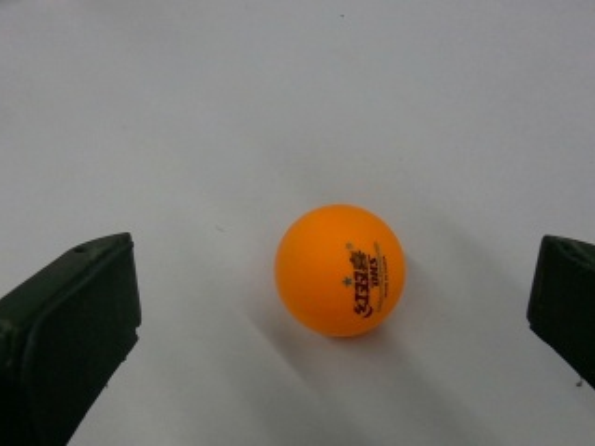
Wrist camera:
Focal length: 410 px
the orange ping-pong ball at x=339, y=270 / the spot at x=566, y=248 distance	2.0 inches.
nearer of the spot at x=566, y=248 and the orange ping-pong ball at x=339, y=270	The spot at x=566, y=248.
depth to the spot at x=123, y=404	4.9 inches.
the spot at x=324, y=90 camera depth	7.3 inches.
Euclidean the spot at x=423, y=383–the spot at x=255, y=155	4.2 inches.
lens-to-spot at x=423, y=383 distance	5.1 inches.
